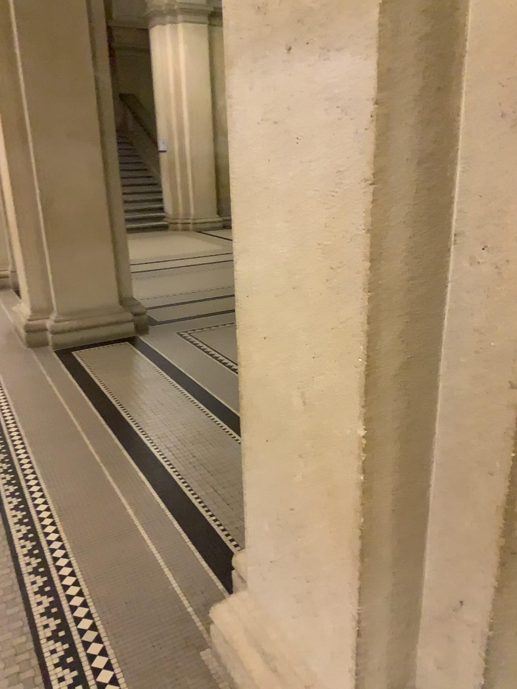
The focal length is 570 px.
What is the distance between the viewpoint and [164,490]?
2787 millimetres

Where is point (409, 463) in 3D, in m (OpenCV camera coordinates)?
(0.31, 0.26, 1.18)

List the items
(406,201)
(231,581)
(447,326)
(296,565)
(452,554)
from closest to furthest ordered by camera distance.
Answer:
(406,201) → (447,326) → (452,554) → (296,565) → (231,581)

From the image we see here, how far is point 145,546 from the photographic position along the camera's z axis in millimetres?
2385

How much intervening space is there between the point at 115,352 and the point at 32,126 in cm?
187

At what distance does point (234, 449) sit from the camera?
10.4 feet

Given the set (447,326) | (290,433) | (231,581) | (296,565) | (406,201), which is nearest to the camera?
(406,201)

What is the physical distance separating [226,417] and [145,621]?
1663 millimetres

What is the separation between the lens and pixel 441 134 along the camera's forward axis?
99 cm

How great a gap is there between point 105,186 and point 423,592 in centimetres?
430

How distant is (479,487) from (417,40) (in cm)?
80

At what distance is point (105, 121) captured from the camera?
468 centimetres

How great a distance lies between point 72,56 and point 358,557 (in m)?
4.48

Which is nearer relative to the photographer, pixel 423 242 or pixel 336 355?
pixel 423 242

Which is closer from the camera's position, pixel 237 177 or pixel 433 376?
pixel 433 376

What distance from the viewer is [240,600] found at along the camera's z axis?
1769 mm

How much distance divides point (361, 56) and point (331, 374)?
0.57 metres

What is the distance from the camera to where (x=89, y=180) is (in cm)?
474

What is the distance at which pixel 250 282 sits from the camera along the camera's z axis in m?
1.38

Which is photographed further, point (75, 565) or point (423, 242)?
point (75, 565)

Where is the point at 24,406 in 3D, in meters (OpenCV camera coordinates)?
(-1.52, 0.45, 3.74)

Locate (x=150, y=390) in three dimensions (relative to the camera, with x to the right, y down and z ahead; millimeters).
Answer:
(-738, 369, 3963)

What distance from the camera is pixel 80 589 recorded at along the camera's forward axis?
7.07 feet
